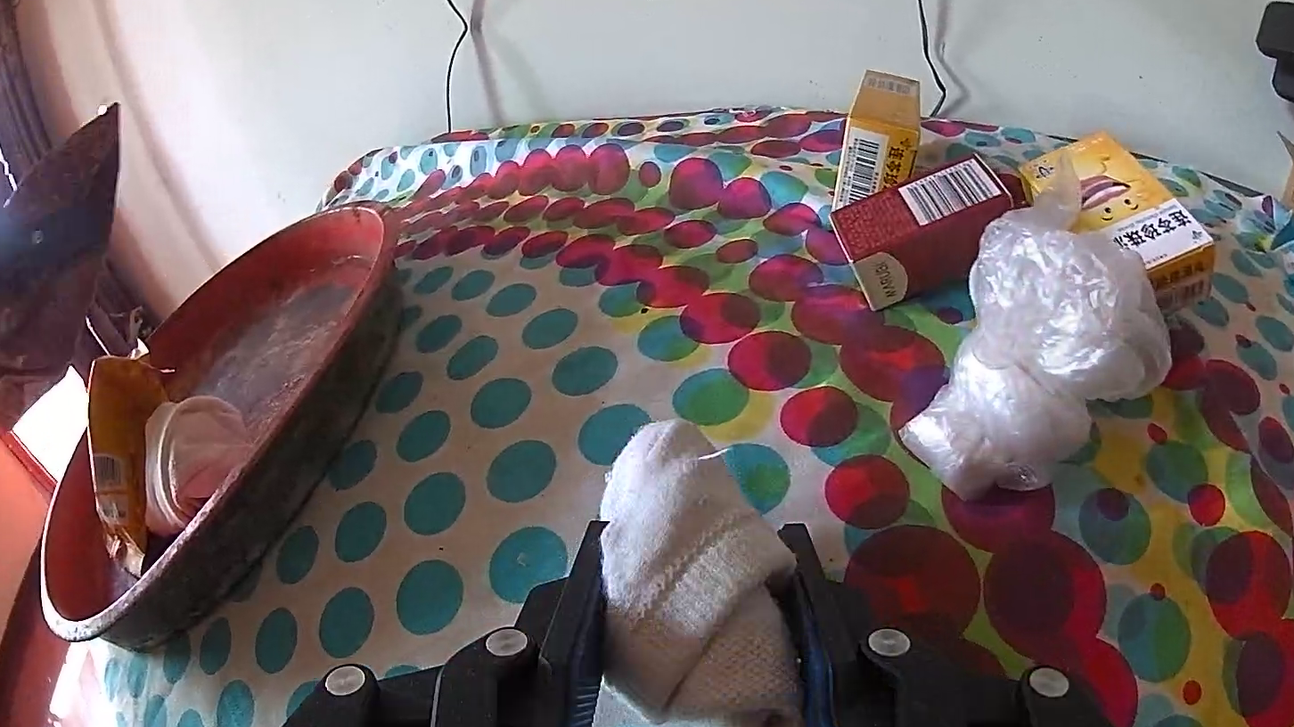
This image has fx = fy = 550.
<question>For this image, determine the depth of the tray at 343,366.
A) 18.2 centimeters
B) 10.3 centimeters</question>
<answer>A</answer>
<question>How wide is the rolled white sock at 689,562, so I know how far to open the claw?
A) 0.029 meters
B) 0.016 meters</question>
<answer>A</answer>
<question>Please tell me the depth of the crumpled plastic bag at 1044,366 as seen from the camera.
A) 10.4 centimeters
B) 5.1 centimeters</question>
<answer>A</answer>
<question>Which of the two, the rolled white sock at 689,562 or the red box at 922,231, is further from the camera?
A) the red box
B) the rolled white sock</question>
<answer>A</answer>
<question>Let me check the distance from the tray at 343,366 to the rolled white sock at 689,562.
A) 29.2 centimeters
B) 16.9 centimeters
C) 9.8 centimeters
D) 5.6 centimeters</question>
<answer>B</answer>
